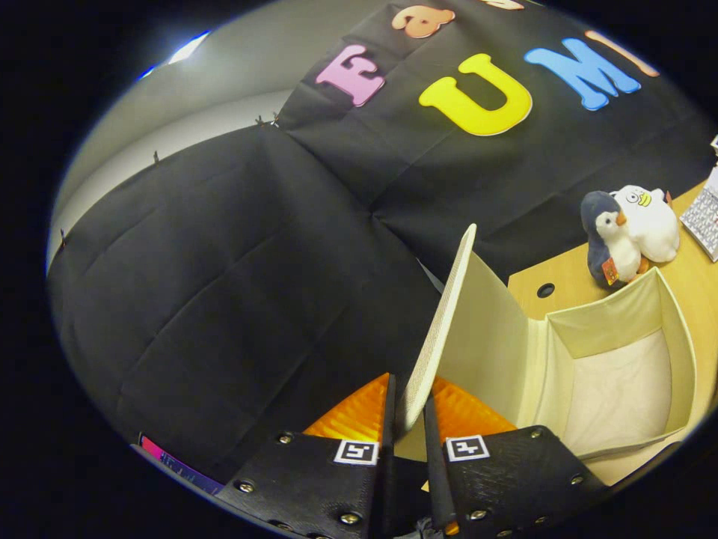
(1) How far off is the penguin plush near x=609, y=239 from whoever took this picture? Reply in plain English.
Solution: About 242 mm from the camera.
(2) How far off is point x=434, y=159 from whoever took this picture? Reply in plain English.
Solution: About 624 mm from the camera.
(3) How far off is point x=224, y=335 from whoever took this picture? Reply in plain English.
Solution: About 460 mm from the camera.
(4) How far off is point x=295, y=214 from whoever took this picture? Reply in plain English.
Solution: About 667 mm from the camera.
(5) How far off is point x=404, y=313 from whoever took this picture? Reply in plain English.
Solution: About 723 mm from the camera.
(6) How far off is point x=282, y=345 from whoever took this picture? Reply in plain English.
Solution: About 522 mm from the camera.
(7) What's the depth of point x=424, y=198 in this frame? Reply in plain English.
Solution: Looks like 725 mm.
(8) What's the depth of point x=372, y=305 in this frame? Reply in plain English.
Solution: Roughly 679 mm from the viewpoint.
